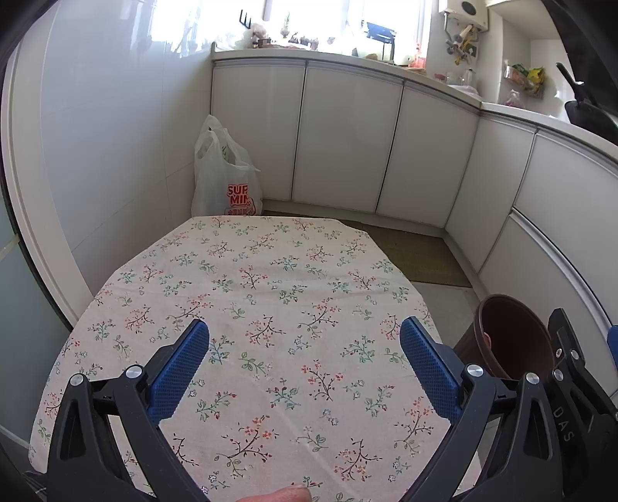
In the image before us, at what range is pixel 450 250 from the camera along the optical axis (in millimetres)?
1069

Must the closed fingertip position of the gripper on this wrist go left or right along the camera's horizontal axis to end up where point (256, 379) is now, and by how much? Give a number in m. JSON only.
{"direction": "left", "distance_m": 0.059}

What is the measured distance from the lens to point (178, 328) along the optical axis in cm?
29.9

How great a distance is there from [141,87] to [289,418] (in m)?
0.788

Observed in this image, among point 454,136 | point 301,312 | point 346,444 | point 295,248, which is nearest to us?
point 346,444

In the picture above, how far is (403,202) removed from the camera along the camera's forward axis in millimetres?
1039

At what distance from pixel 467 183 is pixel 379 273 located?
83.5 centimetres

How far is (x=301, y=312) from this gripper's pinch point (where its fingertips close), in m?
0.232

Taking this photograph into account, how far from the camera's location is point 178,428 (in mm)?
186

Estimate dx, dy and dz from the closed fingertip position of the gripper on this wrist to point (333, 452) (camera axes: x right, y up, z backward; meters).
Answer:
(0.032, -0.178, -0.061)

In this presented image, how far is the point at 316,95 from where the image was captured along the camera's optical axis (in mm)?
791

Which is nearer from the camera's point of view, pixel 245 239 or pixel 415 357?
pixel 415 357

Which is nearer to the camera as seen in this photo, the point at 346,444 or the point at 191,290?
the point at 346,444

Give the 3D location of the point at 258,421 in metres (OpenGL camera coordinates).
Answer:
(-0.051, -0.184, -0.216)

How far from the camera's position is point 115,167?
0.426 metres

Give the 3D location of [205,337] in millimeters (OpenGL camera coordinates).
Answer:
(-48, -39, -103)

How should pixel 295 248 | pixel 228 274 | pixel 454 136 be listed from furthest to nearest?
pixel 454 136
pixel 295 248
pixel 228 274

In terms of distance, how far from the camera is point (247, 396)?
9.42 inches

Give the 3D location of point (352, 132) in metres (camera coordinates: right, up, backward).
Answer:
(0.194, 0.504, -0.872)

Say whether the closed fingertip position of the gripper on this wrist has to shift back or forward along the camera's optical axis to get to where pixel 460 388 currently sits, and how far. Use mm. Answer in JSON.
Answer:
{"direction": "back", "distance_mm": 73}

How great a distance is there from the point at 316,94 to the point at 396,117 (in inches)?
13.38

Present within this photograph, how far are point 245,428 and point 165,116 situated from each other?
81.7cm

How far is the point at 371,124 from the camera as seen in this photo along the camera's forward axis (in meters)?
0.840

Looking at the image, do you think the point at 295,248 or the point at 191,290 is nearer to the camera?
the point at 191,290

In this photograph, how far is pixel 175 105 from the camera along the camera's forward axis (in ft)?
1.936

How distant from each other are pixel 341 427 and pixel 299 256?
0.322m

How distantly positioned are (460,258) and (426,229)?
238mm
